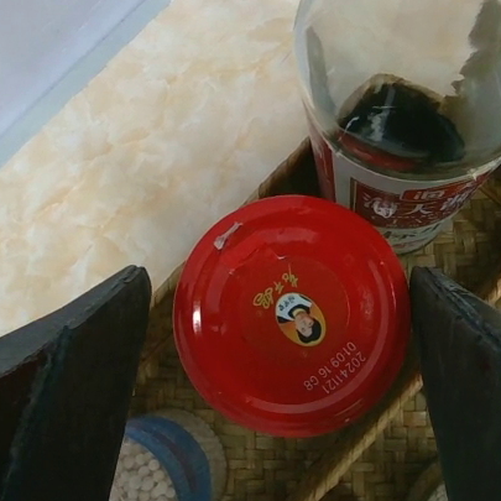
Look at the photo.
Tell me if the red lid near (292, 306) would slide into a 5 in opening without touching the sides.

yes

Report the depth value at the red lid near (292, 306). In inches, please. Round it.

Roughly 6 in.

